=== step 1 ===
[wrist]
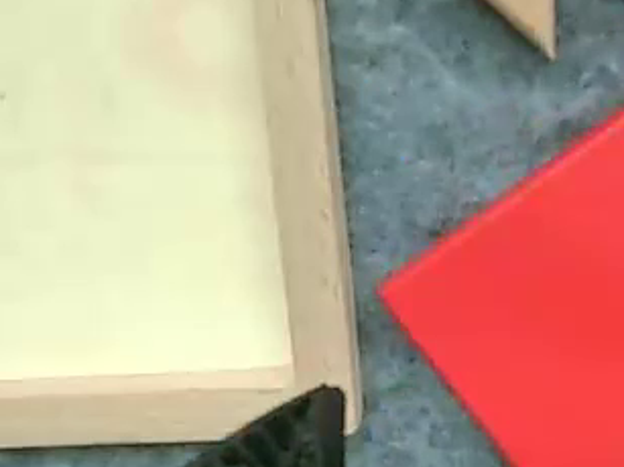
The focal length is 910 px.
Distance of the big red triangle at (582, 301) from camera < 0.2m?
Yes

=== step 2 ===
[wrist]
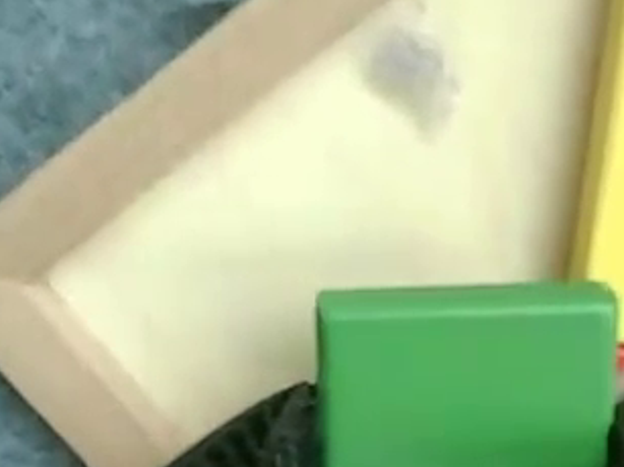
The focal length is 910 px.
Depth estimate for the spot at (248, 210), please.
0.127m

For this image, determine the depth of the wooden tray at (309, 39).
0.115m

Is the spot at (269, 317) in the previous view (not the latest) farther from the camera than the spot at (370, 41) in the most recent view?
Yes

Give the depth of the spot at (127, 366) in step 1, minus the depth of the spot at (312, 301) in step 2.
0.037m

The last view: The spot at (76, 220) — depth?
0.121m

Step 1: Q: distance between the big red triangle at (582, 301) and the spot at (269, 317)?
0.053m

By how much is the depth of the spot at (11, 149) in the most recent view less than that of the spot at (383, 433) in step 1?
0.031m

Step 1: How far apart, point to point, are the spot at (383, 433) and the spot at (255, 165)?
0.052m

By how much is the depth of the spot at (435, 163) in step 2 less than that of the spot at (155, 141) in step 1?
0.031m

